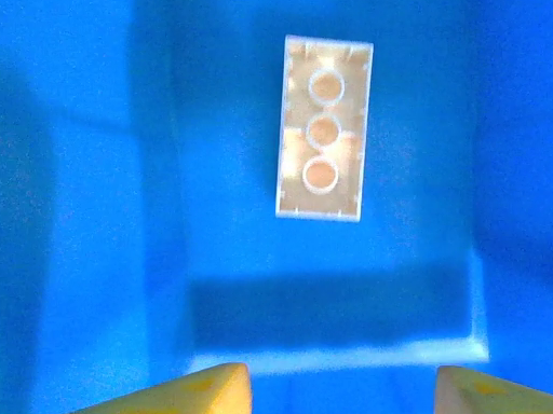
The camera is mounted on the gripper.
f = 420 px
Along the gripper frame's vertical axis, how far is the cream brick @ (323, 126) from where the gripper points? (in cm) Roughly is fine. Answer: Move the gripper 4 centimeters up.
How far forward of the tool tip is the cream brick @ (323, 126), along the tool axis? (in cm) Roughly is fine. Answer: Looks like 9 centimeters.
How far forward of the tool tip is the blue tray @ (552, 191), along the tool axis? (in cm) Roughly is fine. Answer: Looks like 5 centimeters.
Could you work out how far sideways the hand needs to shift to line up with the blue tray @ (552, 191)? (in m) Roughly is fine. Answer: Maybe 0.06 meters to the right.
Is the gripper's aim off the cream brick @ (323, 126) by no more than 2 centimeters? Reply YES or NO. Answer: NO
